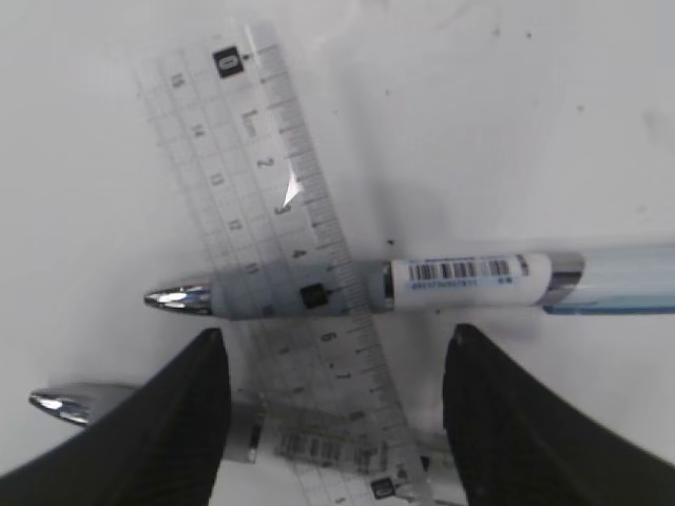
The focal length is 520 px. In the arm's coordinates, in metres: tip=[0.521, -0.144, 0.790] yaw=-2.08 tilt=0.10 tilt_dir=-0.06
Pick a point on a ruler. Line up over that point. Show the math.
Ruler: at (286, 264)
Where the gripper would land: (334, 341)
Error right in the image ≈ -0.010 m
Error up in the image ≈ 0.021 m
Image right, in the arm's axes = (cos(yaw), sin(yaw)) = (cos(-2.08), sin(-2.08)) = (-0.487, -0.873)
Image up, in the arm's axes = (-sin(yaw), cos(yaw)) = (0.873, -0.487)
Move = error right * image right + error up * image up = -0.010 * (-0.487, -0.873) + 0.021 * (0.873, -0.487) = (0.023, -0.001) m
Goal = tip + move = (0.521, -0.144) + (0.023, -0.001) = (0.544, -0.145) m
Length of the move = sqrt(0.023^2 + (-0.001)^2) = 0.023 m
Lined up to begin with (within 0.02 m)? 0.023 >= 0.02, so no
